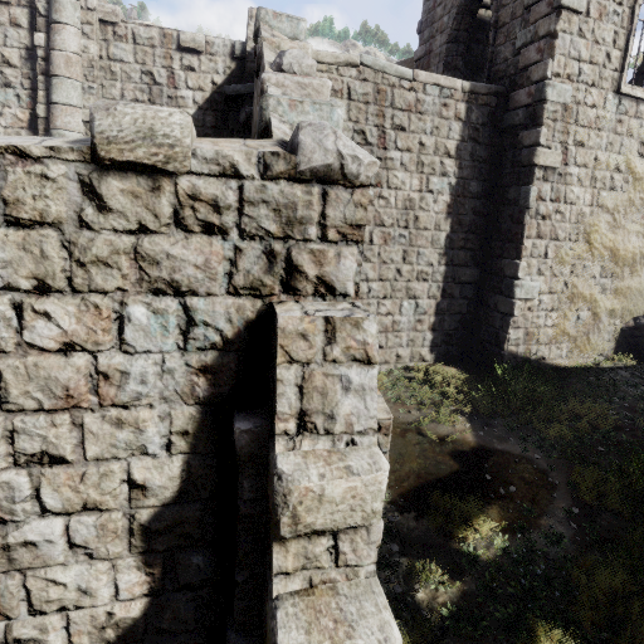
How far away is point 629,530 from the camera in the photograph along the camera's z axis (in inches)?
227

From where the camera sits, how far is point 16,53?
33.1ft

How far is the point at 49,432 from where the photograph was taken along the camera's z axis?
3.39m

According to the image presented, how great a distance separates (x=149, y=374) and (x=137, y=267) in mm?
879

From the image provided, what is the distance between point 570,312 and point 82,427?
10096mm

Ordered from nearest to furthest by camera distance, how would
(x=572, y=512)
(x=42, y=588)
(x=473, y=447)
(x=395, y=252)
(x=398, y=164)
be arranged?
(x=42, y=588)
(x=572, y=512)
(x=473, y=447)
(x=398, y=164)
(x=395, y=252)

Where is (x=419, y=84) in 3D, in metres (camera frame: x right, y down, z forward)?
(2.11, -5.14, 8.26)

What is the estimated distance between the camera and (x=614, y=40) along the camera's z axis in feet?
25.8

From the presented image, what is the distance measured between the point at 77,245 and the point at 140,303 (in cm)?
60

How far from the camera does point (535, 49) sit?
793 cm

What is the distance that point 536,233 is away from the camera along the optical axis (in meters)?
8.60

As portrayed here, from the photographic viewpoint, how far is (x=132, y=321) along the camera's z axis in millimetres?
3268

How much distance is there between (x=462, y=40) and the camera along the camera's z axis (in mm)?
10633

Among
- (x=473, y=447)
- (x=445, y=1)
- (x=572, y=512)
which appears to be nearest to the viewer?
(x=572, y=512)

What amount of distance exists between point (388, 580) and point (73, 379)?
14.3ft

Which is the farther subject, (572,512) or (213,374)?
(572,512)

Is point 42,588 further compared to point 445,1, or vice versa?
point 445,1

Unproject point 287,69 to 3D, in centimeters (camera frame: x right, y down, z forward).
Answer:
(-45, -333, 511)

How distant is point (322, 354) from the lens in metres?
3.04

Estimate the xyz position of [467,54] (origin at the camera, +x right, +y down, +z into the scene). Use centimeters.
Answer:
(487, -897, 1264)

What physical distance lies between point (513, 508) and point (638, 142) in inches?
343

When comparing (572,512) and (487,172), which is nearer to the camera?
(572,512)

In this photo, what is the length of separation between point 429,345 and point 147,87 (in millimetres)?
10189
